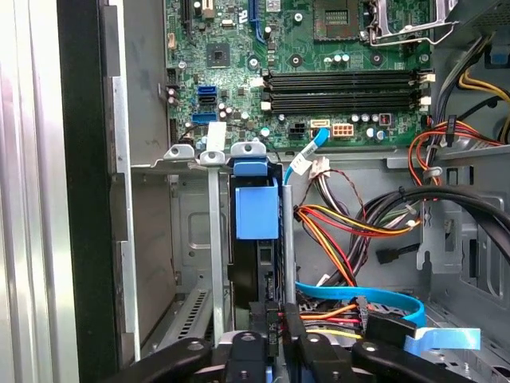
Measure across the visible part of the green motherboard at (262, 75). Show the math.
Real size: about 22.5 cm
Edges: (168, 75), (416, 75)
Apparent size = 416 - 168 = 248 px
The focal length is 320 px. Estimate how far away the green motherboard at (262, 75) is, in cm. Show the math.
Depth = focal length * real size / apparent size = 320 * 22.5 / 248 = 29.0 cm
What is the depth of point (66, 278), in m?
0.147
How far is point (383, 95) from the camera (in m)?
0.285
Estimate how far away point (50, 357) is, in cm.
14.9
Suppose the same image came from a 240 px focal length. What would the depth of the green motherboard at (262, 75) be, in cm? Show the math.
Depth = focal length * real size / apparent size = 240 * 22.5 / 248 = 21.8 cm
